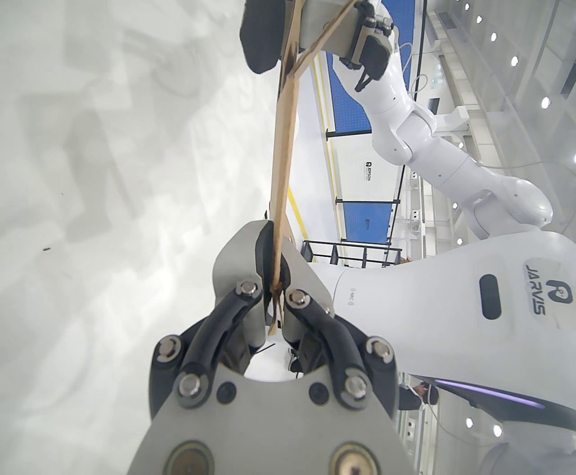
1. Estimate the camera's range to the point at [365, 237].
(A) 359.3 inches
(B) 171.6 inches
(B) 171.6 inches
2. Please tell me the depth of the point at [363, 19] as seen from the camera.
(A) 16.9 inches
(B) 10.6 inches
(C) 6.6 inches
(C) 6.6 inches
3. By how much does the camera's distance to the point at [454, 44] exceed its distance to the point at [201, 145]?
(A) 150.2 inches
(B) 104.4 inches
(A) 150.2 inches
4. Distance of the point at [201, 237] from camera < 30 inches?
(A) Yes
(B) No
(A) Yes
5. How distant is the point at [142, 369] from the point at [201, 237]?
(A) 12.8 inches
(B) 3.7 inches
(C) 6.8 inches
(C) 6.8 inches
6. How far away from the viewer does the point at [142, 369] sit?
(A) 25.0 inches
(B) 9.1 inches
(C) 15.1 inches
(B) 9.1 inches
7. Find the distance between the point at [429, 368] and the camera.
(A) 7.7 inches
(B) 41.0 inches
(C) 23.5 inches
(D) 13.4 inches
(D) 13.4 inches
